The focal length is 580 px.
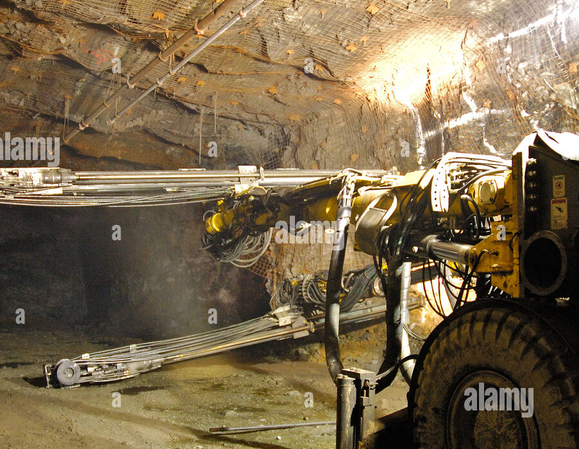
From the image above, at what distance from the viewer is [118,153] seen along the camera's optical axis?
11834 mm

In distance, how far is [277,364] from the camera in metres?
9.46

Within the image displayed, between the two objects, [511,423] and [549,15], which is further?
[549,15]

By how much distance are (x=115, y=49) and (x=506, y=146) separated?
5206 millimetres

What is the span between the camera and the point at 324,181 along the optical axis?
5.88 metres

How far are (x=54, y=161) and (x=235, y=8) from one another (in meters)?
6.77

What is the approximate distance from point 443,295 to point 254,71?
436 cm

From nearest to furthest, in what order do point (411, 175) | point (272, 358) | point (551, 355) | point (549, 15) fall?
point (551, 355)
point (411, 175)
point (549, 15)
point (272, 358)

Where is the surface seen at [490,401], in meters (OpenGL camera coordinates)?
(0.97, -0.85, -2.72)

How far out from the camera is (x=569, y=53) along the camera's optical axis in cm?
651

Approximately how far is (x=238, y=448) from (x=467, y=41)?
18.1 feet

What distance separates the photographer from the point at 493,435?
2704mm

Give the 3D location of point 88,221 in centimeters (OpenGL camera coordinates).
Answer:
(-475, 6, -1389)

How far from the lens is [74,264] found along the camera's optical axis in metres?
14.2

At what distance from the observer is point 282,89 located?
949 centimetres

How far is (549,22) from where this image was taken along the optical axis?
658cm

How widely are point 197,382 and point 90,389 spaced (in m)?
1.48

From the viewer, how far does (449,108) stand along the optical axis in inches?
314

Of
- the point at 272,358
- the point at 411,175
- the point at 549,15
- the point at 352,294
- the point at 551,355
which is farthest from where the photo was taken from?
the point at 272,358

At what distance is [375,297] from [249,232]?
289 centimetres

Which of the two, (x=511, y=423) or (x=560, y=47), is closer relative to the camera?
(x=511, y=423)

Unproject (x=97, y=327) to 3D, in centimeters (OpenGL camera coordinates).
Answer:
(-439, -237, -1326)
